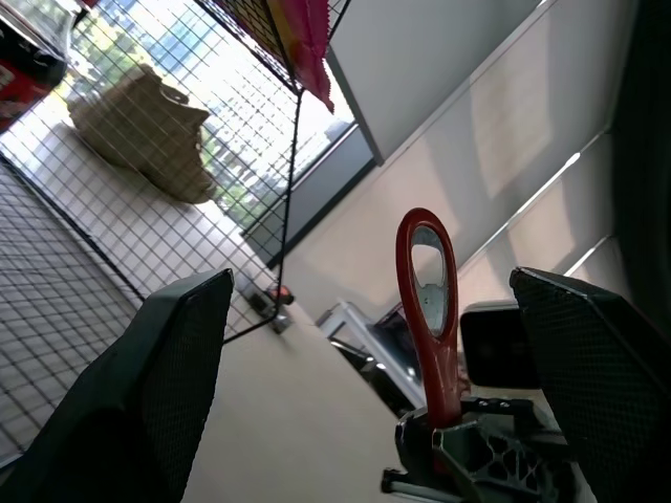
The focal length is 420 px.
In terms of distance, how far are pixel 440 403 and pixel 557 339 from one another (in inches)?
1.98

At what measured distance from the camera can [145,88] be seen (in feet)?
1.746

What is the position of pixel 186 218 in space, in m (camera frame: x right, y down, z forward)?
(-0.214, -0.050, 0.590)

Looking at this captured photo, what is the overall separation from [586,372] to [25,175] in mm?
404

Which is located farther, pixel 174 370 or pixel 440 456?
pixel 440 456

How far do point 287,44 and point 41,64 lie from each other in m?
0.131

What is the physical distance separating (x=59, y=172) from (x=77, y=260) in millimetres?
146

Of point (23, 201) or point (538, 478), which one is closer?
point (538, 478)

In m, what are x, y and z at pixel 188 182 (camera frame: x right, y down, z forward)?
(-0.232, -0.111, 0.647)

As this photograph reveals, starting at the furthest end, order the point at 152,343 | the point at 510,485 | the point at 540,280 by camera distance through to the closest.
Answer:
the point at 510,485
the point at 540,280
the point at 152,343

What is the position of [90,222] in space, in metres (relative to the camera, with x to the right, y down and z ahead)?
(-0.215, -0.027, 0.359)

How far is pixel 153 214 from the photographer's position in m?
0.505

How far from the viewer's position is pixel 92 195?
411mm

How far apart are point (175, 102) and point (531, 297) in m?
0.569

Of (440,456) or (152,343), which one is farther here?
(440,456)

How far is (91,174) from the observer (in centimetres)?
44.8

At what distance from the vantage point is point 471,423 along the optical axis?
0.433ft

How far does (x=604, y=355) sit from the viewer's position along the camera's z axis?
6.9cm

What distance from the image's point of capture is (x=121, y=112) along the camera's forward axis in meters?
0.534

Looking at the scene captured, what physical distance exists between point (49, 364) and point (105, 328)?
5.7 centimetres

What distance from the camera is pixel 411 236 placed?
0.423 ft

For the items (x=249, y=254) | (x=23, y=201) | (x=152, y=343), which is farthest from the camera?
(x=249, y=254)

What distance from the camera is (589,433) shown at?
2.88 inches
